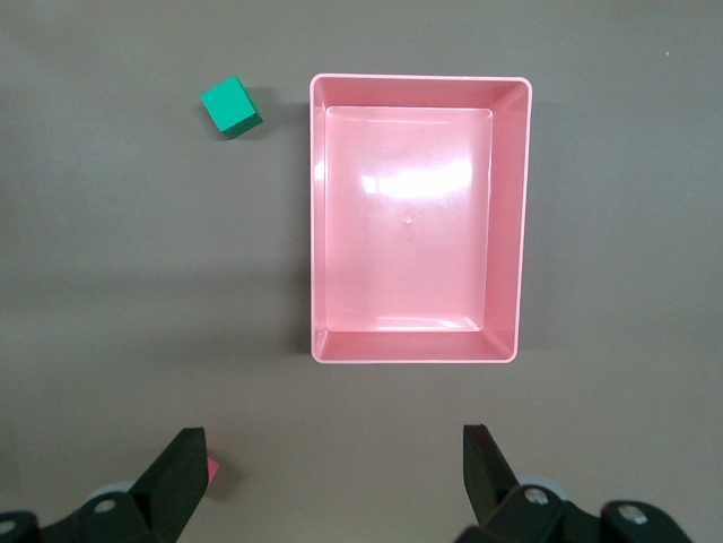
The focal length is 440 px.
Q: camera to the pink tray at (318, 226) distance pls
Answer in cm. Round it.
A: About 51 cm.
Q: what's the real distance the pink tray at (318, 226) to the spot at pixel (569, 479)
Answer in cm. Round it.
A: Straight line: 52 cm.
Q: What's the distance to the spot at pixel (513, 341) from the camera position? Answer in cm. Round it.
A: 51 cm from the camera.
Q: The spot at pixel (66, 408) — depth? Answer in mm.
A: Looks like 607 mm.
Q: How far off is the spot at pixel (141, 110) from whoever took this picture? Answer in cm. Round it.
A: 55 cm.
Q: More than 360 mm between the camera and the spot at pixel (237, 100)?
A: yes
